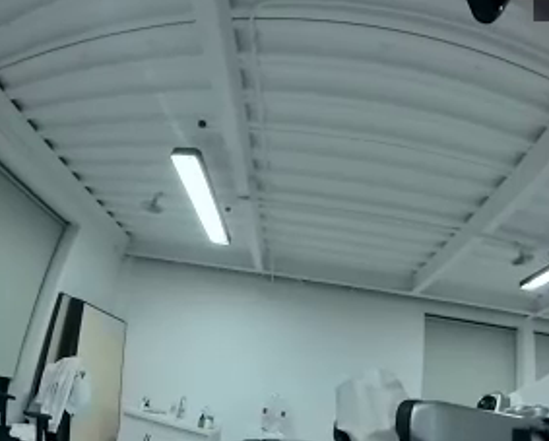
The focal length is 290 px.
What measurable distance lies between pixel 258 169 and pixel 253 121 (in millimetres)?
507

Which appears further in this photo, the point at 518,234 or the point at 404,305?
the point at 404,305

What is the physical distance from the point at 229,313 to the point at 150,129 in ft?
7.594

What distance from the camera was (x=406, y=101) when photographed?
172.9 centimetres

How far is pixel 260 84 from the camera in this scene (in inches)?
71.70

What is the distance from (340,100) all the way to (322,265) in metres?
2.295

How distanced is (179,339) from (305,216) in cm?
216.0

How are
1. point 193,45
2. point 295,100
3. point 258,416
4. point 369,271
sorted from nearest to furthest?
point 193,45 → point 295,100 → point 258,416 → point 369,271

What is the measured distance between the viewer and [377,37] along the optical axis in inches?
57.57

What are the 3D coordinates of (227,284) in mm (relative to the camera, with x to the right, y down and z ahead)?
(-610, 823, 3732)

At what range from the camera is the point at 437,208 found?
2.437 metres

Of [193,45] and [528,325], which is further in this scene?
[528,325]

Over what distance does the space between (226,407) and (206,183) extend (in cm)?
249.6

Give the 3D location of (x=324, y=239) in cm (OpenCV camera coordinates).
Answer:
(55.6, 20.4, 323.7)

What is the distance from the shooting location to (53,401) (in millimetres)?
1785

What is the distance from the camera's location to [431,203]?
2.399 meters

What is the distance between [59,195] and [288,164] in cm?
236.6

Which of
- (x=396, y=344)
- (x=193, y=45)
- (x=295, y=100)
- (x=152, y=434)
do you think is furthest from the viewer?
(x=396, y=344)

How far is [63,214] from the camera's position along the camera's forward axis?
2.976 meters

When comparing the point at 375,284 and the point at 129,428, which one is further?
the point at 375,284

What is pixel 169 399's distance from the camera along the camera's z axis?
9.550 ft

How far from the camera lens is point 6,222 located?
90.51 inches

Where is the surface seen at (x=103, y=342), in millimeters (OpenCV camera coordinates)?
(-2035, 1362, 2926)
